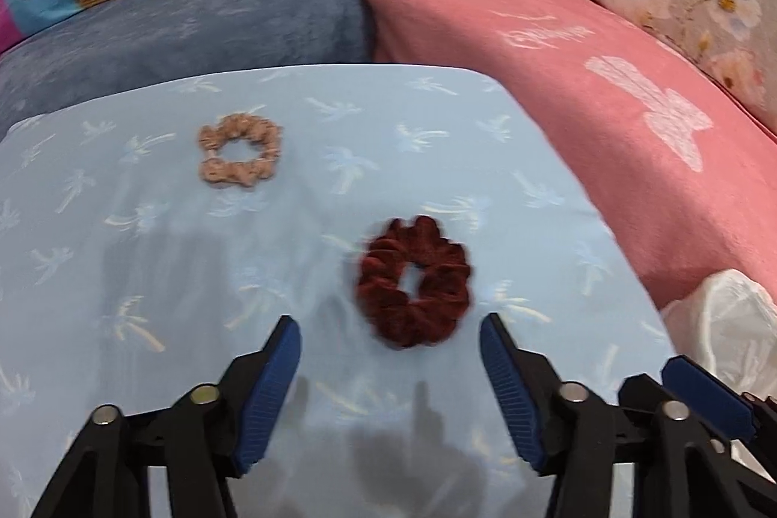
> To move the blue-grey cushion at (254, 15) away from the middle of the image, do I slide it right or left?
left
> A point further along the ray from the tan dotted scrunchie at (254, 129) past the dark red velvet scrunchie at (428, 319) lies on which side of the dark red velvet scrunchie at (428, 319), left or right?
right
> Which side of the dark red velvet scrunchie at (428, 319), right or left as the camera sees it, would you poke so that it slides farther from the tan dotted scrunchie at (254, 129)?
left
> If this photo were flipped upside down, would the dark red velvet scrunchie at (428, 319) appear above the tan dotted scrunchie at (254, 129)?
yes
